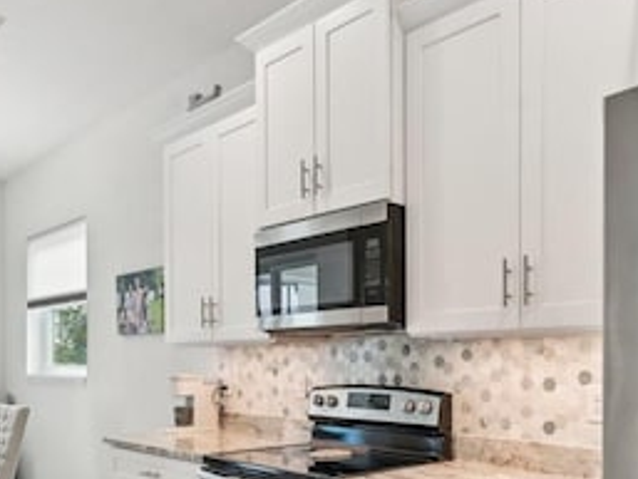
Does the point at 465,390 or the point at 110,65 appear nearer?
the point at 465,390

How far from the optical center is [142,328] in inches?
179

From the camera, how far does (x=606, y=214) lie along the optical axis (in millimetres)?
1414

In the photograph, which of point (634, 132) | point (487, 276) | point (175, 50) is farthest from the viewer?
point (175, 50)

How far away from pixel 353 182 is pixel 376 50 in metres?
0.46

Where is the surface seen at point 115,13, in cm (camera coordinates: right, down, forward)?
(-100, -109, 378)

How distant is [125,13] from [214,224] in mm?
1186

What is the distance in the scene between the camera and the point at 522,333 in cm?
217

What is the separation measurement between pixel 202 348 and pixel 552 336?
2401 millimetres

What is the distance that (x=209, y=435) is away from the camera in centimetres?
335

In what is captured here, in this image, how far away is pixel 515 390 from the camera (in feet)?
7.69

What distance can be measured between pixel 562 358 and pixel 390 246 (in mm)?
695

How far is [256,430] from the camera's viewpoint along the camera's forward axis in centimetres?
348

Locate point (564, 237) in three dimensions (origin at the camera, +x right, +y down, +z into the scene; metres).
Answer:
(0.72, 0.00, 1.99)

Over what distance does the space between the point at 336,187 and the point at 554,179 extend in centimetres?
88

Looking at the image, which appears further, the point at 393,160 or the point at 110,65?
the point at 110,65

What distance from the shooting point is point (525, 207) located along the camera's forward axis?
210 centimetres

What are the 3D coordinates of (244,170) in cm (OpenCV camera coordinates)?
(-33, -29, 332)

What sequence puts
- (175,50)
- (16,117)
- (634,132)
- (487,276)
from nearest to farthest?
(634,132) → (487,276) → (175,50) → (16,117)

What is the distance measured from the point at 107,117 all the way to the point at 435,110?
3.41m

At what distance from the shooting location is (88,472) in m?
5.03

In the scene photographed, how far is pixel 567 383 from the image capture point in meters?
2.19
